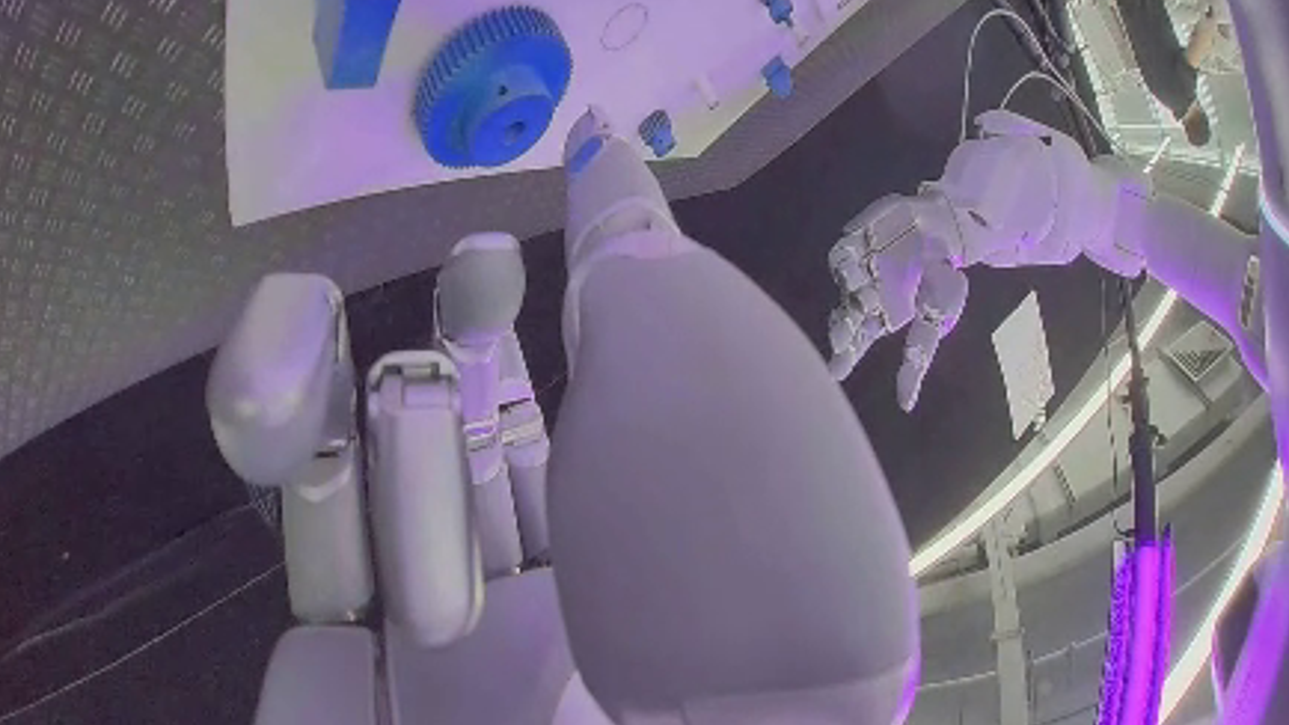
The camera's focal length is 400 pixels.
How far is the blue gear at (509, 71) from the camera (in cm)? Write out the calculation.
True span ≈ 5.5 cm
Edges: (431, 150), (555, 26)
Span in the image = sqrt((555 - 431)^2 + (150 - 26)^2) = 175 px
Distance = focal length * true span / span in the image = 400 * 5.5 / 175 = 12.6 cm
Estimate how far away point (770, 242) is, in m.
0.917
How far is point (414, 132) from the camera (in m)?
0.139
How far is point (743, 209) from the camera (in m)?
0.926
